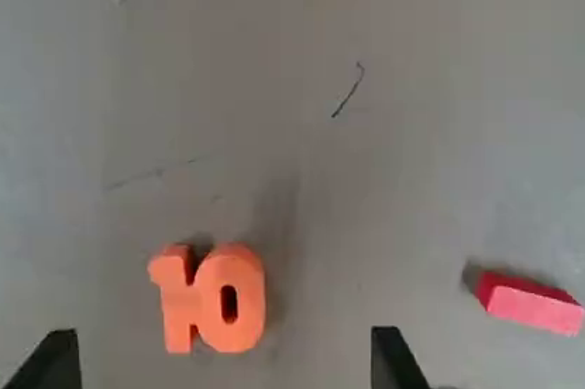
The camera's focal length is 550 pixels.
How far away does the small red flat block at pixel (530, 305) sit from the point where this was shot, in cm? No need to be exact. About 18 centimeters
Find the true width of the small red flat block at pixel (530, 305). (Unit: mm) About 16 millimeters
